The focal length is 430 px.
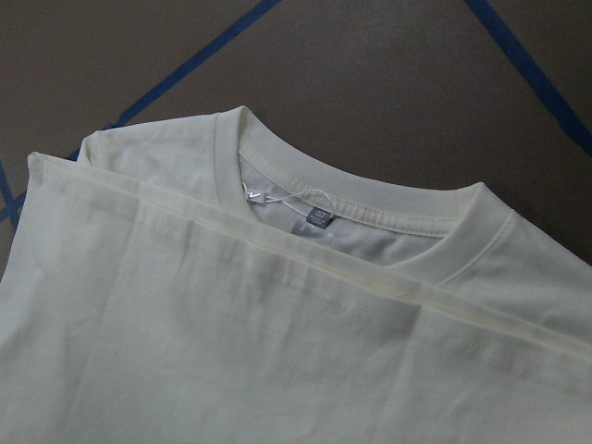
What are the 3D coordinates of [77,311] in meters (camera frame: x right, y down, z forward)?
(-0.172, 0.071, 0.334)

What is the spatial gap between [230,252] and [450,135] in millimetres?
161

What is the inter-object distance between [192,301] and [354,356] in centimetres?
11.9

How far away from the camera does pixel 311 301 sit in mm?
273

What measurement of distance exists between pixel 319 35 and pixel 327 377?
227 mm

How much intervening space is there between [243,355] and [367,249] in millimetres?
109

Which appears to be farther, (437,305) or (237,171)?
(237,171)

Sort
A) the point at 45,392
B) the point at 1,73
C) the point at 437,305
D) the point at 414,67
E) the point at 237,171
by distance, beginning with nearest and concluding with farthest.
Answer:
the point at 437,305
the point at 414,67
the point at 237,171
the point at 45,392
the point at 1,73

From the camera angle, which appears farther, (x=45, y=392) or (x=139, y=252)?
(x=45, y=392)

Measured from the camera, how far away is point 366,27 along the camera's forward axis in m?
0.284

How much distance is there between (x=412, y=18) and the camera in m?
0.274

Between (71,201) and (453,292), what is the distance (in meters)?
0.297

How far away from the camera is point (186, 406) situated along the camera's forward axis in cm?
29.5

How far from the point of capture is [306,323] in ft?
0.894

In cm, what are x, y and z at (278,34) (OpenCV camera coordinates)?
(-1.3, -13.3, 30.5)

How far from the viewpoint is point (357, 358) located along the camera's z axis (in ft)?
0.849

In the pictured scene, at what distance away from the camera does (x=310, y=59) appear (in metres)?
0.295

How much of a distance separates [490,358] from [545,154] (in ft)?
0.387

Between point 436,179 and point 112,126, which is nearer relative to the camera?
point 436,179

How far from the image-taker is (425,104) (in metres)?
0.265

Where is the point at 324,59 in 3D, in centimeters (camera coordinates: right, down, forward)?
(1.8, -11.0, 29.1)

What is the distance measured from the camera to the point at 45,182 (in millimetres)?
361

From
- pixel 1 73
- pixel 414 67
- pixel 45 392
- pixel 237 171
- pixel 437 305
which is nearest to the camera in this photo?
pixel 437 305
